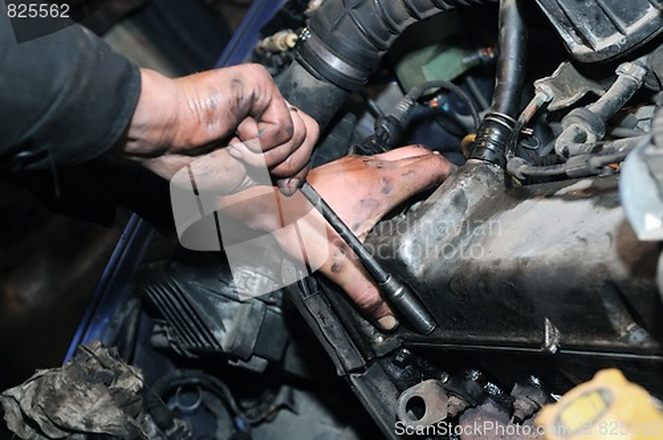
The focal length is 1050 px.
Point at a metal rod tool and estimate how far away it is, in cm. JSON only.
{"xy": [375, 268], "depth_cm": 91.5}
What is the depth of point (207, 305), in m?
1.138
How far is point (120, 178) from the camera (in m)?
1.137
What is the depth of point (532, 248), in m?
0.846
